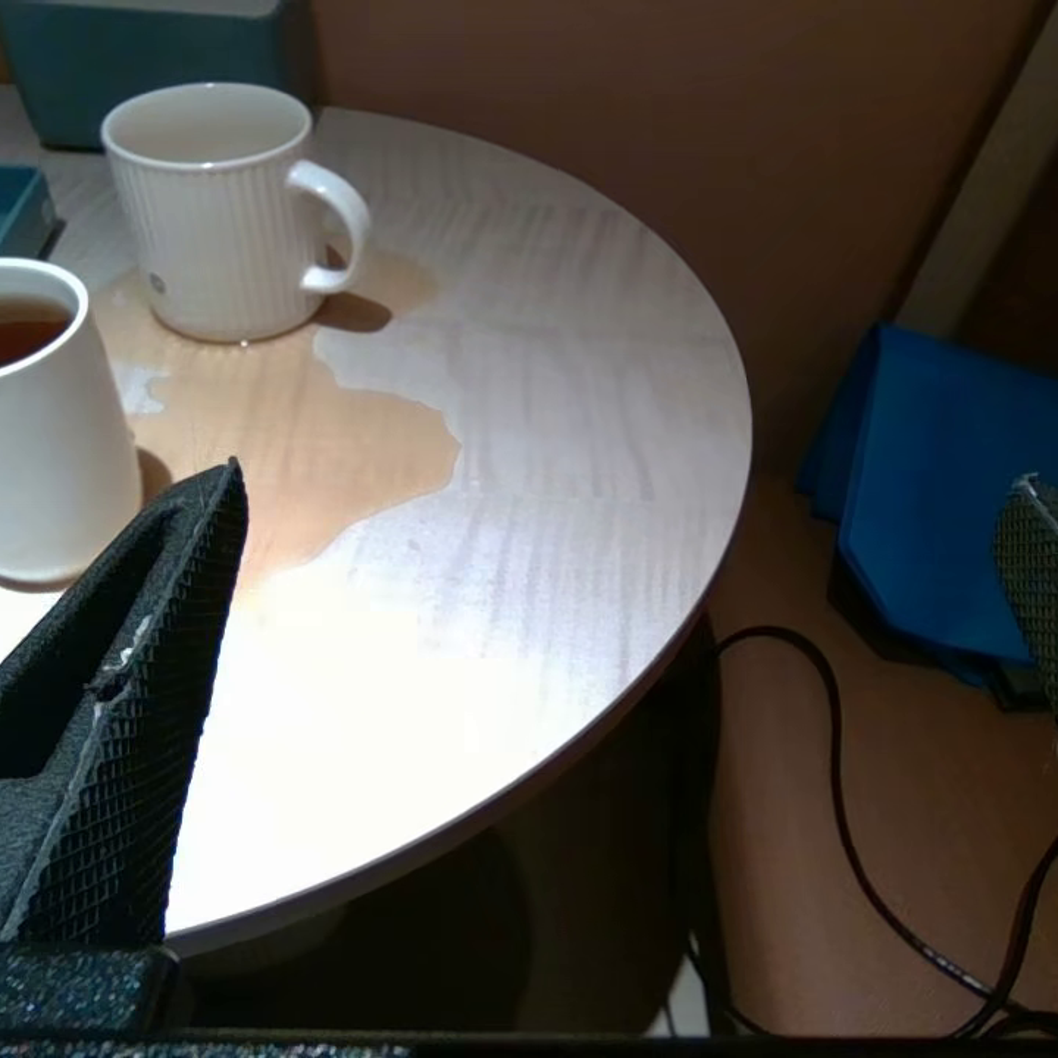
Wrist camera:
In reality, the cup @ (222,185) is 9.7 cm wide.
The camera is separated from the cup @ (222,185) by 40.9 cm.
